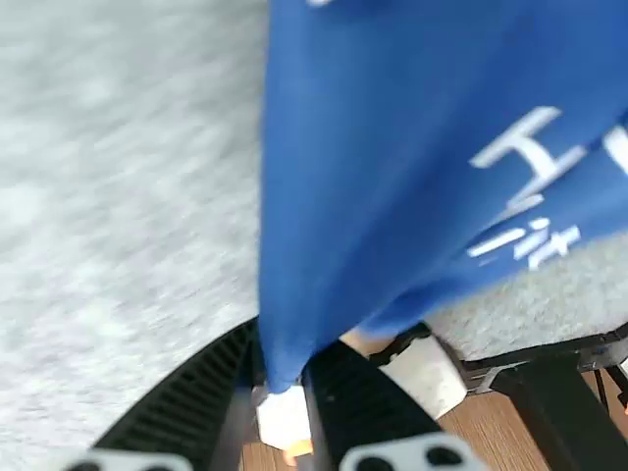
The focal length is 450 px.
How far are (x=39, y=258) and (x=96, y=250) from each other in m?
0.02

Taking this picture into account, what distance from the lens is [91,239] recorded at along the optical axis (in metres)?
0.14

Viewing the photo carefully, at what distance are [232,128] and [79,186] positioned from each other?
0.04 m

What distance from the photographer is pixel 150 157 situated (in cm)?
11.9

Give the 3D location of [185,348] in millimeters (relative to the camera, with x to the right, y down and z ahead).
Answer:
(-52, 51, 196)

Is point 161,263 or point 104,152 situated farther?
point 161,263

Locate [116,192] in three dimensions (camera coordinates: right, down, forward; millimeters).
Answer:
(-53, -11, 126)

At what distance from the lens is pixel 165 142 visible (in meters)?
0.12

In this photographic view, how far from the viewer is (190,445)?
81 millimetres

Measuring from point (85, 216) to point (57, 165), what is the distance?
0.02 meters

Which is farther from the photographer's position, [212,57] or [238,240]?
[238,240]

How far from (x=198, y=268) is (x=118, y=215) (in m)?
0.04

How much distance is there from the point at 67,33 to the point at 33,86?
16 millimetres

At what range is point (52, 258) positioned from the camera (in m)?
0.14

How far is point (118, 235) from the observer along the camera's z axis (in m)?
0.14

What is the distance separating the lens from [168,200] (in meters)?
0.13

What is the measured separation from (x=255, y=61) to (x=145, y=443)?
83 millimetres

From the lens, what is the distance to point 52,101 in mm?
103

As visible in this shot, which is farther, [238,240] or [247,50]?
[238,240]

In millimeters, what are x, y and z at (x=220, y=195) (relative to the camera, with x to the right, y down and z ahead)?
(-25, -11, 134)

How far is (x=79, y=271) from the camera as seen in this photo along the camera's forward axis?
5.78 inches
